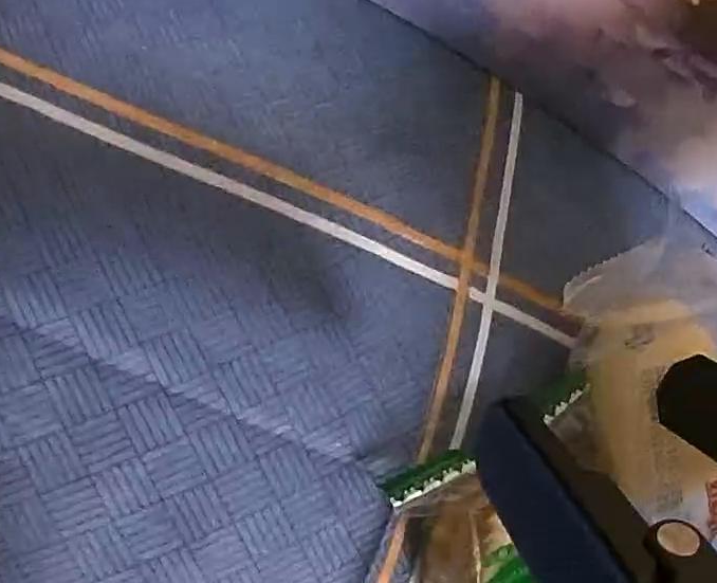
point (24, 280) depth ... 12.1cm
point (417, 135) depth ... 17.6cm
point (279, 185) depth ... 15.3cm
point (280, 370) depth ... 14.5cm
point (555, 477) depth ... 9.5cm
